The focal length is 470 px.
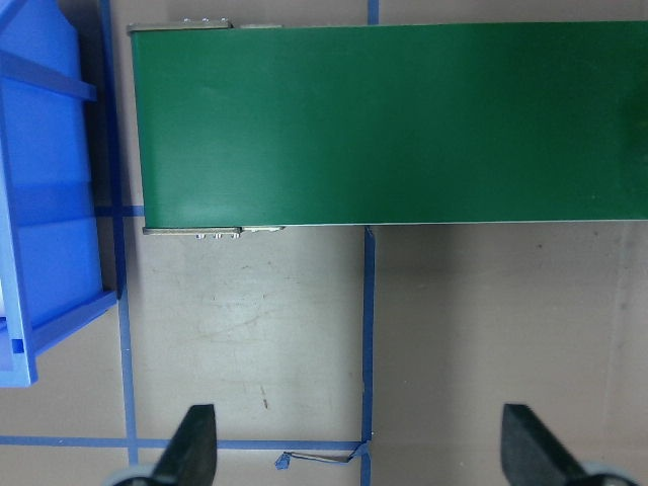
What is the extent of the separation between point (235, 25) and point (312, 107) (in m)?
0.126

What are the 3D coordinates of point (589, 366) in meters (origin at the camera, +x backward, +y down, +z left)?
(-0.462, 0.119, -0.259)

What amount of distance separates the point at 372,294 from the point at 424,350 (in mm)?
78

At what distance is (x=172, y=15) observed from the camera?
0.418m

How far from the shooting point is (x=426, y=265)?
44.9 cm

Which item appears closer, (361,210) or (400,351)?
(361,210)

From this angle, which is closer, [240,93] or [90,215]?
[240,93]

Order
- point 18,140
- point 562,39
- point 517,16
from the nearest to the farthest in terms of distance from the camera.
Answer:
point 18,140, point 562,39, point 517,16

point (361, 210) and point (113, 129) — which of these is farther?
point (113, 129)

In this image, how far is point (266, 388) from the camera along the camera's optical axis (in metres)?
0.471

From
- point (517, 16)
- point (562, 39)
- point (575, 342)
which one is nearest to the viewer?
point (562, 39)

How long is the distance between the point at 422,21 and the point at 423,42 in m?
0.075

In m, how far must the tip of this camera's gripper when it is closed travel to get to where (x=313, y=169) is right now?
0.242

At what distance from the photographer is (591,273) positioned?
1.468ft

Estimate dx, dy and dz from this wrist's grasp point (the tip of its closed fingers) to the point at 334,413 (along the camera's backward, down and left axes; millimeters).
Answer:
(-313, 113, 4)

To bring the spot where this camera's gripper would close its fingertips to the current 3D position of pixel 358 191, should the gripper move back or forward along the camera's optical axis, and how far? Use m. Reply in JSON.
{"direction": "forward", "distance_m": 0.212}

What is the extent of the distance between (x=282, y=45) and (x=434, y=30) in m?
0.115

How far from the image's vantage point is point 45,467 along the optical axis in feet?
1.600

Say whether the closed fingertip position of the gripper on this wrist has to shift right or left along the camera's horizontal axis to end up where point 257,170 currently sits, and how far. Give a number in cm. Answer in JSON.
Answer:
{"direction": "left", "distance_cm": 6.7}

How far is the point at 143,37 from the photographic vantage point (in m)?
0.354

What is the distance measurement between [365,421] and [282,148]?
285 mm

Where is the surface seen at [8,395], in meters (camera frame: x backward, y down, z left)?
(-0.476, 0.153, 0.324)

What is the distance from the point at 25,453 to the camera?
486 mm

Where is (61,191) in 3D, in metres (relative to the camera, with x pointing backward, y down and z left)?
(-0.385, -0.044, 0.218)

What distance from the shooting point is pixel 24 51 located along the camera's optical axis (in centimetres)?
33.5

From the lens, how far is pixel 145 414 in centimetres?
47.7

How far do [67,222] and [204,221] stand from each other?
0.120m
